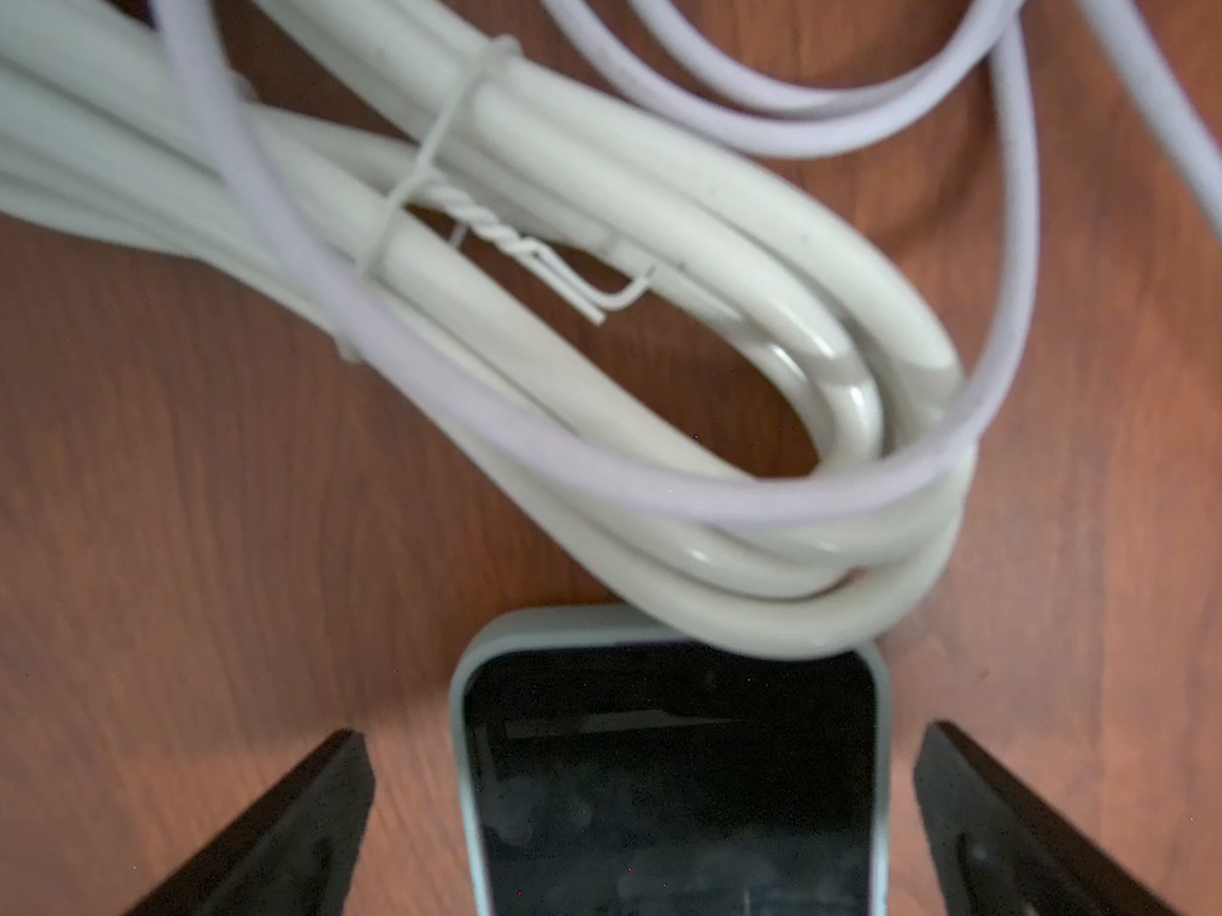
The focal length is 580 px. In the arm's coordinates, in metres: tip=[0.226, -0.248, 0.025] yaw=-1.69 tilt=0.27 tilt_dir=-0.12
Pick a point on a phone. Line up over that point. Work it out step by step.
Phone: pixel (671, 775)
Going straight down, the gripper lands at: (651, 710)
Error right in the image ≈ 0.004 m
Error up in the image ≈ -0.014 m
Image right, in the arm's axes = (cos(yaw), sin(yaw)) = (cos(-1.69), sin(-1.69)) = (-0.119, -0.993)
Image up, in the arm's axes = (-sin(yaw), cos(yaw)) = (0.993, -0.119)
Move = error right · image right + error up · image up = 0.004 · (-0.119, -0.993) + (-0.014) · (0.993, -0.119) = (-0.014, -0.002) m
Target = tip + move = (0.226, -0.248) + (-0.014, -0.002) = (0.212, -0.250) m
Distance to move = √((-0.014)² + (-0.002)²) = 0.014 m
Lined up to begin with (within 0.02 m)? 0.014 < 0.02, so yes
